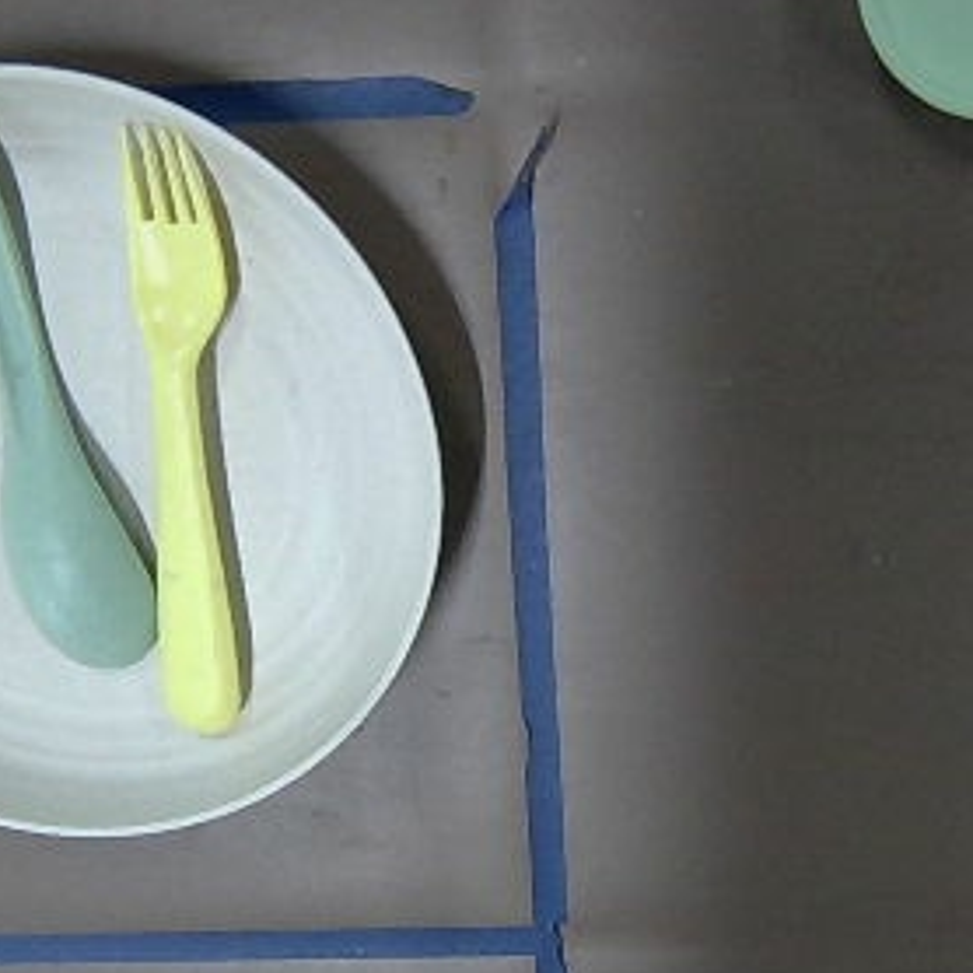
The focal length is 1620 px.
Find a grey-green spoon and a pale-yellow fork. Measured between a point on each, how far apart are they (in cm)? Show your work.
Grey-green spoon: pixel (47, 435), depth ≈ 41.8 cm
Pale-yellow fork: pixel (176, 470), depth ≈ 41.7 cm
Offset across the image ≈ 3.5 cm
Depth offset = 41.8 - 41.7 = 0.1 cm
Total distance = sqrt(offset across the image^2 + depth offset^2) = sqrt(3.5^2 + 0.1^2) = 3.5 cm
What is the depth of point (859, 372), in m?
0.416
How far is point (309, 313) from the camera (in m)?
0.411
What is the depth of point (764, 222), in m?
0.405
